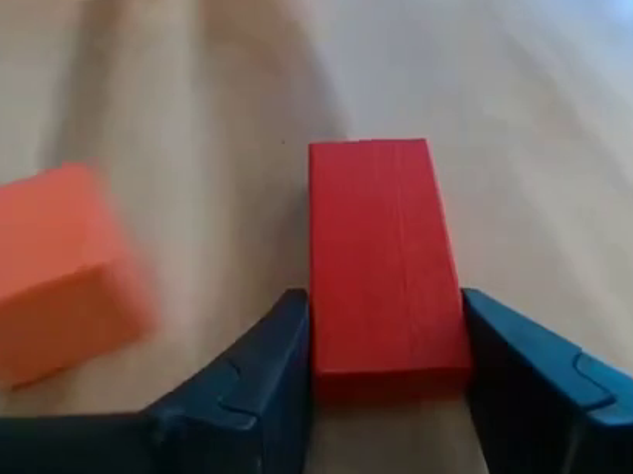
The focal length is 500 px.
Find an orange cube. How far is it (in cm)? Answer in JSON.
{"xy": [34, 274], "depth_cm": 8.4}
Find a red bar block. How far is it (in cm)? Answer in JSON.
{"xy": [384, 262], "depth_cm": 10.1}
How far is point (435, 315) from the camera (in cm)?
9.4
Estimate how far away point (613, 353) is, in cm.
10.1
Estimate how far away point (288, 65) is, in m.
0.154
